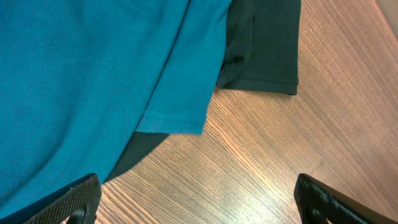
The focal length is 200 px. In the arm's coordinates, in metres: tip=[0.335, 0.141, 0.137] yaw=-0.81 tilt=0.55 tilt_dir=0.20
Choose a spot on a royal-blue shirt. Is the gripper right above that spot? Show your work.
Royal-blue shirt: pixel (87, 74)
Where the gripper would land: (159, 142)
Gap right in the picture: about -0.070 m
Gap up in the picture: about 0.070 m
Picture right, in the arm's axes = (cos(yaw), sin(yaw)) = (cos(-0.81), sin(-0.81)) = (0.689, -0.724)
Picture up, in the arm's axes = (-sin(yaw), cos(yaw)) = (0.724, 0.689)
Move = gap right * picture right + gap up * picture up = -0.070 * (0.689, -0.724) + 0.070 * (0.724, 0.689) = (0.002, 0.099) m
Goal = tip + move = (0.335, 0.141) + (0.002, 0.099) = (0.337, 0.240) m
Distance to move = sqrt(0.002^2 + 0.099^2) = 0.099 m
Lined up (within 0.02 m)? 0.099 >= 0.02, so no
